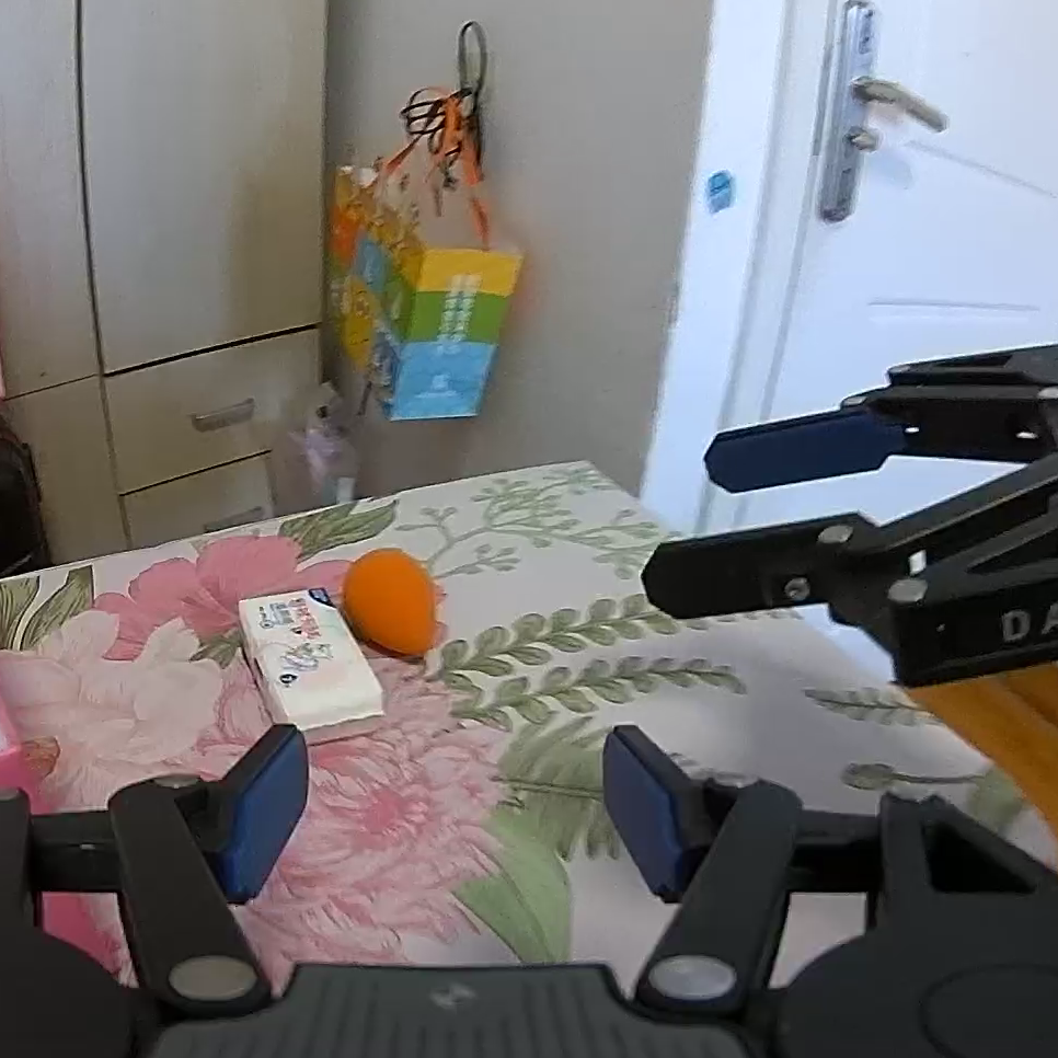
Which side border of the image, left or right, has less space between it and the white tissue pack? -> Left.
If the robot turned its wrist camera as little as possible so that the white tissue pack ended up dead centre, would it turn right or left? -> Left.
